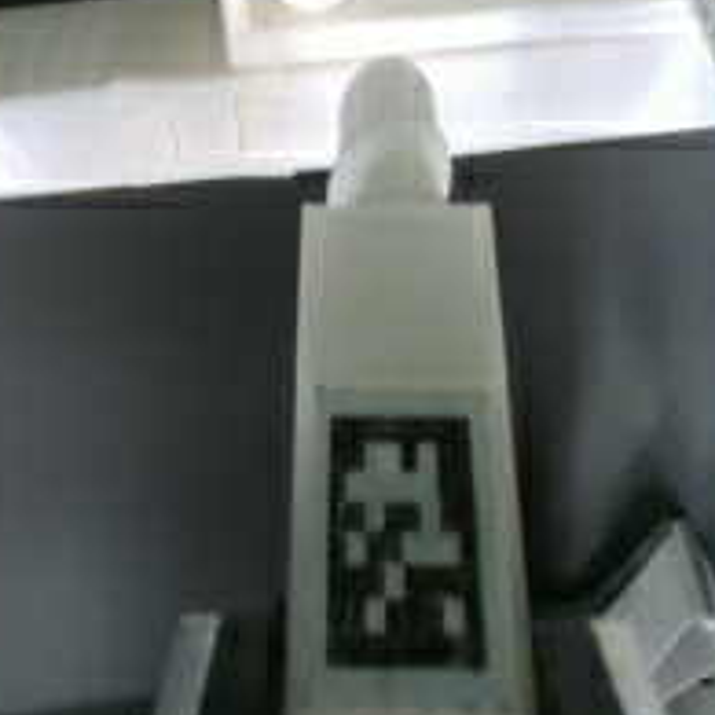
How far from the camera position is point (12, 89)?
6.64 inches

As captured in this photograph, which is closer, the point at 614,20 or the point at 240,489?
the point at 614,20

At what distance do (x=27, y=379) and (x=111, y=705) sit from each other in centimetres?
18.4

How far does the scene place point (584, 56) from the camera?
0.172 meters

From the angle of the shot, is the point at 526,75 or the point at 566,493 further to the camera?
the point at 566,493

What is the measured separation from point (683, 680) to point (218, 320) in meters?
0.278

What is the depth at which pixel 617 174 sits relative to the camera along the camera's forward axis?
22.5 centimetres

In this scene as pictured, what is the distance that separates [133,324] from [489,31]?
0.161m

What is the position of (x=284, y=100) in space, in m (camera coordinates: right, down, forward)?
(-0.021, -0.042, 0.170)

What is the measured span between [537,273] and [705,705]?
8.31 inches

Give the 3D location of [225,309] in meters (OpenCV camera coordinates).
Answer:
(-0.056, -0.011, 0.245)

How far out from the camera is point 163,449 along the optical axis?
28.2 cm

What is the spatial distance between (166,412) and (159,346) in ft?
0.084

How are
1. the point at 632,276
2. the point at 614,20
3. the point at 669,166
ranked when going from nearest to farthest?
1. the point at 614,20
2. the point at 669,166
3. the point at 632,276

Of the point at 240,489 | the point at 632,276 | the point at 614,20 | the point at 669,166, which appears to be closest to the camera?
the point at 614,20

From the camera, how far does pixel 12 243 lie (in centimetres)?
22.6

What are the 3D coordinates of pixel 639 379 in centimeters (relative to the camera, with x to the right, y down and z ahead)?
(13.5, 0.6, 27.7)

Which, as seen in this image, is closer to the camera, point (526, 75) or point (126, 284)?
point (526, 75)

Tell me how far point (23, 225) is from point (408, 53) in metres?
0.154

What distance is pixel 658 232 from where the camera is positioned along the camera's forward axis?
0.238 meters

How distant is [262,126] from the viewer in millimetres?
173

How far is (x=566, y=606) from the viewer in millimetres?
366

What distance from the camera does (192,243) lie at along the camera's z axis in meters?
0.230
